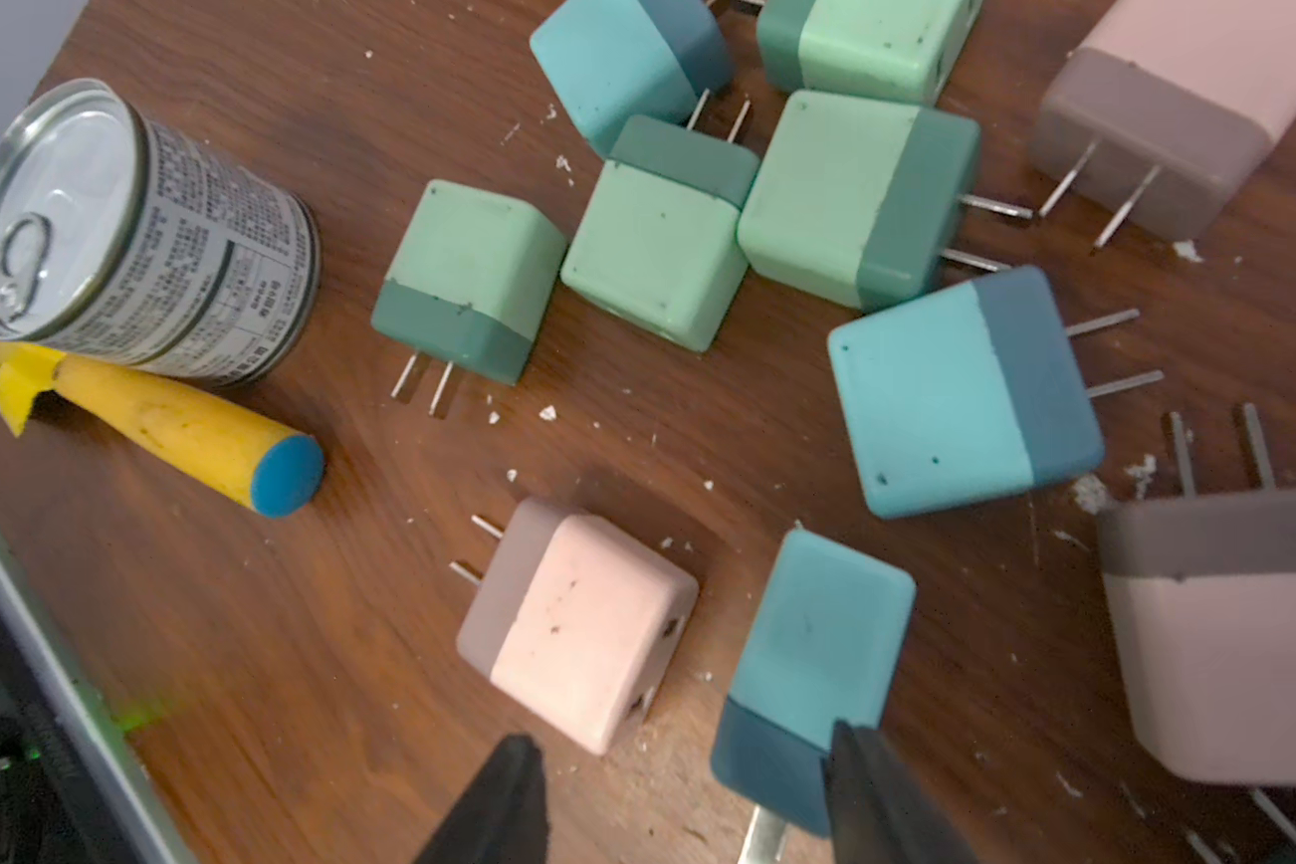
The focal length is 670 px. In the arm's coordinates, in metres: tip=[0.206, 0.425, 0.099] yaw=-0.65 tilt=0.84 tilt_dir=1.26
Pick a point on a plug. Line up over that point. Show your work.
Plug: at (577, 614)
Where the gripper would land: (743, 735)
Error right in the image: about -0.041 m
Error up in the image: about 0.022 m
Image right, in the arm's axes = (cos(yaw), sin(yaw)) = (cos(-0.65), sin(-0.65)) = (0.796, -0.605)
Image up, in the arm's axes = (-sin(yaw), cos(yaw)) = (0.605, 0.796)
Move = error right * image right + error up * image up = -0.041 * (0.796, -0.605) + 0.022 * (0.605, 0.796) = (-0.019, 0.042) m
Goal = tip + move = (0.206, 0.425) + (-0.019, 0.042) = (0.187, 0.467) m
Length of the move = sqrt((-0.019)^2 + 0.042^2) = 0.046 m
Lined up to begin with (within 0.02 m)? 0.046 >= 0.02, so no
